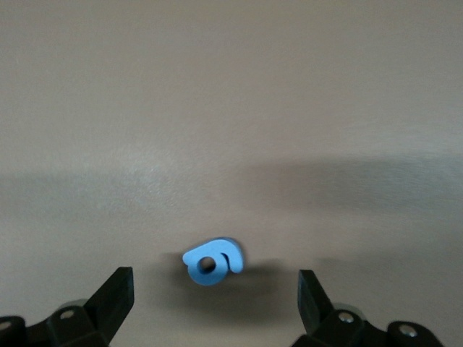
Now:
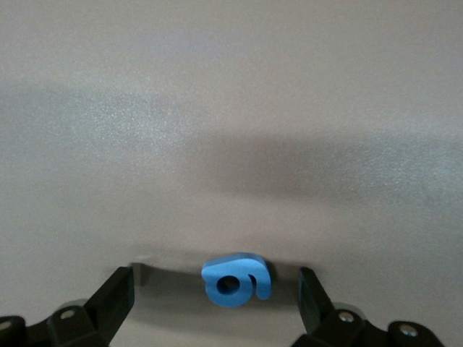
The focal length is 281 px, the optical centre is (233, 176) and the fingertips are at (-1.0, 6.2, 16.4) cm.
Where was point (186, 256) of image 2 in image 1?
[170, 247]
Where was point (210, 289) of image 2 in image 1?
[191, 271]
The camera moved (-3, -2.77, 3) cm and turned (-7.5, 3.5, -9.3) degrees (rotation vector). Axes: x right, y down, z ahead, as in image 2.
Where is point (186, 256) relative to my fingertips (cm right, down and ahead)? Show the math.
Match in image 1: (170, 247)
Lens distortion: small
Corrected for the turn = (170, 247) rotated by (7.5, -3.5, 9.3) degrees = (146, 198)
Disparity in y = 198 − 256 = -58 px
Pixels from centre = 198 − 176 = 22 px
Depth = (focal length × move down − pixels from centre × move ahead) ÷ disparity = (281 × (-2.77) − 22 × 3) ÷ (-58) = (-778.37 − 66) ÷ (-58) = -844.37 ÷ (-58) = 14.6 cm
Right of the camera = (x − centre x) × depth ÷ focal length = (186 − 233) × 14.6 ÷ 281 = -2.4 cm
Down from the camera = (y − centre y) × depth ÷ focal length = (256 − 176) × 14.6 ÷ 281 = 4.2 cm
From the fingertips = (right, down, depth) − fingertips = (-2.4, 4.2, 14.6) − (-1.0, 6.2, 16.4) = (-1.4, -2.0, -1.8) cm
Between the fingers? no
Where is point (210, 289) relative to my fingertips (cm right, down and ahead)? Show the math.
Match in image 1: (191, 271)
Lens distortion: small
Corrected for the turn = (191, 271) rotated by (7.5, -3.5, 9.3) degrees = (163, 223)
Disparity in y = 223 − 289 = -66 px
Pixels from centre = 223 − 176 = 47 px
Depth = (focal length × move down − pixels from centre × move ahead) ÷ disparity = (281 × (-2.77) − 47 × 3) ÷ (-66) = (-778.37 − 141) ÷ (-66) = -919.37 ÷ (-66) = 13.9 cm
Right of the camera = (x − centre x) × depth ÷ focal length = (210 − 233) × 13.9 ÷ 281 = -1.1 cm
Down from the camera = (y − centre y) × depth ÷ focal length = (289 − 176) × 13.9 ÷ 281 = 5.6 cm
From the fingertips = (right, down, depth) − fingertips = (-1.1, 5.6, 13.9) − (-1.0, 6.2, 16.4) = (-0.1, -0.6, -2.5) cm
Between the fingers? yes
